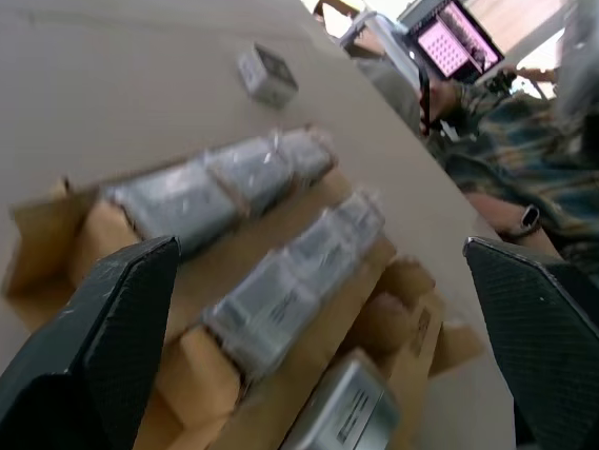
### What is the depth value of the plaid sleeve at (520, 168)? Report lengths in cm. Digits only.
90.8

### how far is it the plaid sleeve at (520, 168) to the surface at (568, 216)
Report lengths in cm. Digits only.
13.8

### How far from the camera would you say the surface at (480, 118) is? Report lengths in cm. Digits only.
107.0

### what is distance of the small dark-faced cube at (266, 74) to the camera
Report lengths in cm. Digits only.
33.5

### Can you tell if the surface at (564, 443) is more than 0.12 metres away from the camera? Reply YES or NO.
NO

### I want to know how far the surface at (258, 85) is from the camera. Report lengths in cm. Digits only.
33.6

